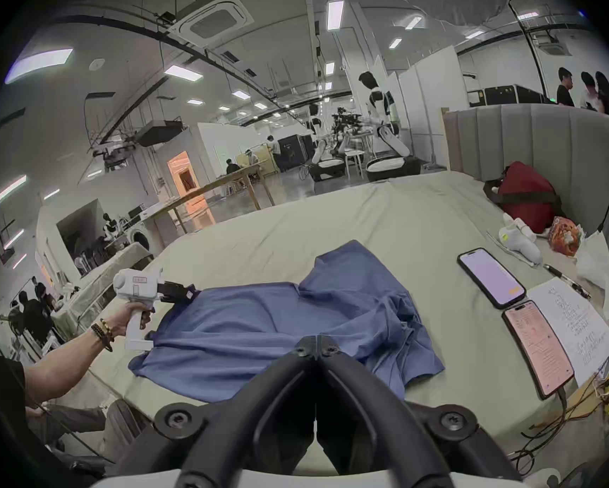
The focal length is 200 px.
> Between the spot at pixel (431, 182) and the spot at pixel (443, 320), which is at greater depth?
the spot at pixel (431, 182)
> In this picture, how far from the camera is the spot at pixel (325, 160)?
374 centimetres
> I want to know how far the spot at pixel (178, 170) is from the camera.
647 centimetres
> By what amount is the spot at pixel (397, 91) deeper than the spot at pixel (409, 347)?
279 centimetres
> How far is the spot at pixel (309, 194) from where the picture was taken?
328 centimetres
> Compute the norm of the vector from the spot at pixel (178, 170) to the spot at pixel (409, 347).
855 centimetres
